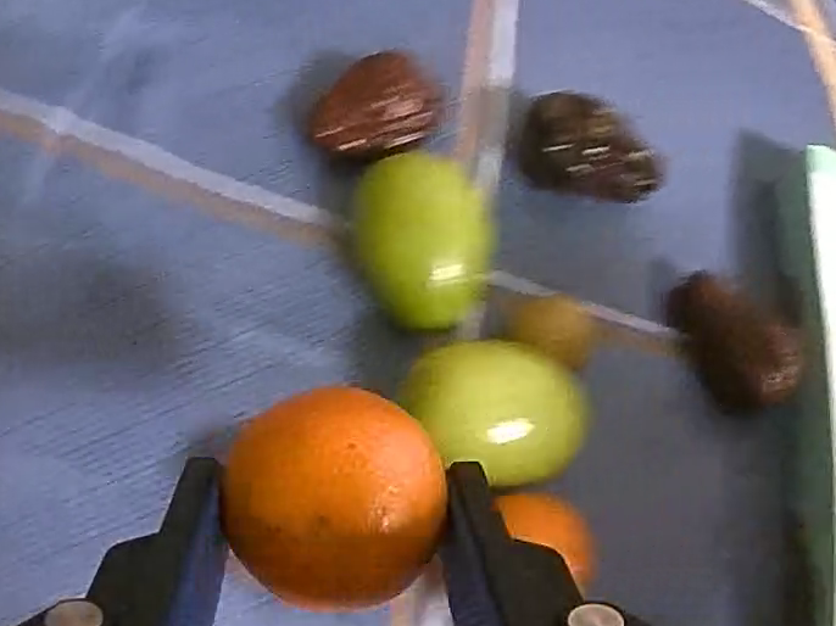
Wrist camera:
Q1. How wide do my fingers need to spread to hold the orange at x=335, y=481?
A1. 3.3 cm.

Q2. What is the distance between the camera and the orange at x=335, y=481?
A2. 10.2 cm.

